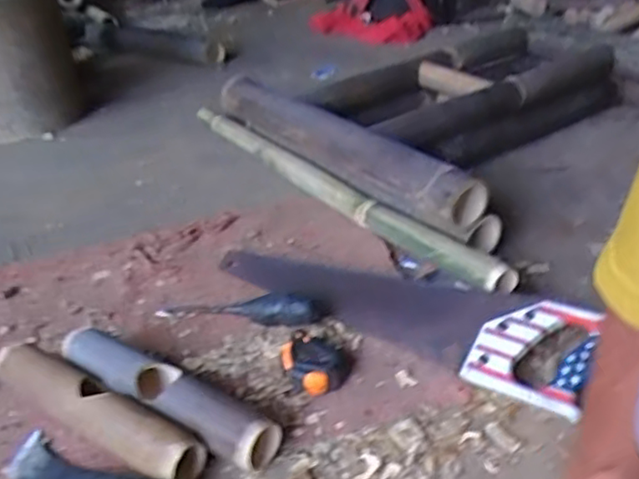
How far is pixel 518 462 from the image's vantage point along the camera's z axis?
1.917 feet

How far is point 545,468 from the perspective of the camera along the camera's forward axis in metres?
0.57

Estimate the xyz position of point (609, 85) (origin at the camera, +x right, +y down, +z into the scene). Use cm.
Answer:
(50.9, -27.1, 111.1)

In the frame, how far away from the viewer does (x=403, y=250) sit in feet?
2.80

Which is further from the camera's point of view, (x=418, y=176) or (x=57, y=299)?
(x=57, y=299)

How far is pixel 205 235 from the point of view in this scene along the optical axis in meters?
0.95

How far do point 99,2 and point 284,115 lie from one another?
188.3 centimetres

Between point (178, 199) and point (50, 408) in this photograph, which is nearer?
point (50, 408)

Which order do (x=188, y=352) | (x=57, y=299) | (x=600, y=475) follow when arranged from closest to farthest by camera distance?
(x=600, y=475) < (x=188, y=352) < (x=57, y=299)

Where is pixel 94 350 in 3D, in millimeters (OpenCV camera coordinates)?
(-236, 117, 701)

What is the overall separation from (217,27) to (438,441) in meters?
1.79

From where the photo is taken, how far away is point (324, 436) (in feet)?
2.09

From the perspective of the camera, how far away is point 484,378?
65.1cm

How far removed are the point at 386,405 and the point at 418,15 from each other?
114.9 cm

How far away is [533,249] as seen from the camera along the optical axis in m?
0.84

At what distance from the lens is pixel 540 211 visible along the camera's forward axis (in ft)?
3.02

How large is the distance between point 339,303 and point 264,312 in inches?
3.52

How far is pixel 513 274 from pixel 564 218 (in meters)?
0.22

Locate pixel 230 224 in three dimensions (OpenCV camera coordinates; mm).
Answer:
(-130, -22, 967)

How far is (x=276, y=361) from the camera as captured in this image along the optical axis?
2.351 feet

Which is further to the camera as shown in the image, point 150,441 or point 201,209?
point 201,209

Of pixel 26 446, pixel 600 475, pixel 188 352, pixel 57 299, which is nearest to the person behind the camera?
pixel 600 475

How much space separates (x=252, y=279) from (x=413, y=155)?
26.2 cm
